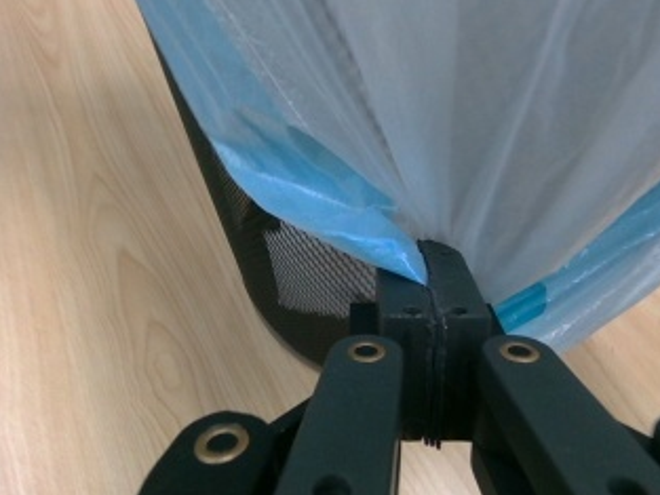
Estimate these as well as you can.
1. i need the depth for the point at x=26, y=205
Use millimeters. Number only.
325
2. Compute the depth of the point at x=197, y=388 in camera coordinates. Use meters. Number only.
0.255
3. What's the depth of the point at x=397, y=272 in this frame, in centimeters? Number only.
9.5
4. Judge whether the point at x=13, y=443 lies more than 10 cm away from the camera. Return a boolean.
True
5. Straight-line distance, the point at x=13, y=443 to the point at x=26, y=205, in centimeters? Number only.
15.8
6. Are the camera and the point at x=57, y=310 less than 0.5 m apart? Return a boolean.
True
